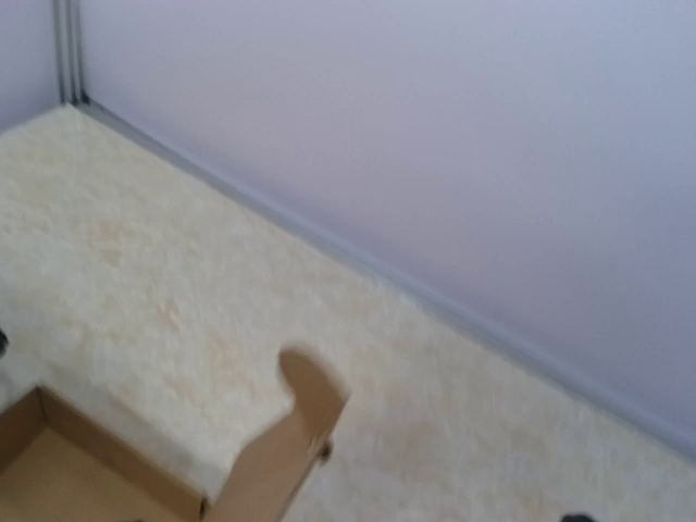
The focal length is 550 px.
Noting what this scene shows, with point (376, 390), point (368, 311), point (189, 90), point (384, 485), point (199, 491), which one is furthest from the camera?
point (189, 90)

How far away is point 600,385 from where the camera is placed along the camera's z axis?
2.139 feet

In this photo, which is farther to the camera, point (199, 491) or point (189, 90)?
point (189, 90)

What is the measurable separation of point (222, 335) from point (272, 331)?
5.6 centimetres

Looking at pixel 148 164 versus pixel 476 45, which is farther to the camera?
pixel 148 164

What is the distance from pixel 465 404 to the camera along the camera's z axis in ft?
1.962

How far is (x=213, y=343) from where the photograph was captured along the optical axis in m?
0.589

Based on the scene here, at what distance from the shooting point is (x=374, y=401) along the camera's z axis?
578 millimetres

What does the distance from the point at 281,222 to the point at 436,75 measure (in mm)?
301

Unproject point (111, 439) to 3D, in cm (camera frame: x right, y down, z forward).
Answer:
(-19.6, 15.1, 43.8)

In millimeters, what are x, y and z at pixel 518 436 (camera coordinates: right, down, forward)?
(193, 192, 579)

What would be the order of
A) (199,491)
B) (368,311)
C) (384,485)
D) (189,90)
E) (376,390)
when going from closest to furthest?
(199,491)
(384,485)
(376,390)
(368,311)
(189,90)

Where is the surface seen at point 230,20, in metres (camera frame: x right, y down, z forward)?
(-0.142, -0.305, 0.661)

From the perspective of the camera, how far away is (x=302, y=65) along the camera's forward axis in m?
0.643

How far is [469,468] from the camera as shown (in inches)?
21.30

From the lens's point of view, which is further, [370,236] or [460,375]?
[370,236]

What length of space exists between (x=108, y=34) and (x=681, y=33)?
77.3cm

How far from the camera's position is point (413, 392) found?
59.7 cm

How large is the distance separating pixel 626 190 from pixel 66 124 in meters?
0.798

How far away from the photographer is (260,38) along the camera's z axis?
65.3 centimetres

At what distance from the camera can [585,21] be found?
0.456 metres

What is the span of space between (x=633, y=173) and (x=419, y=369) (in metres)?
0.311

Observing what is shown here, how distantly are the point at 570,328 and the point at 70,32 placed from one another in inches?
34.43
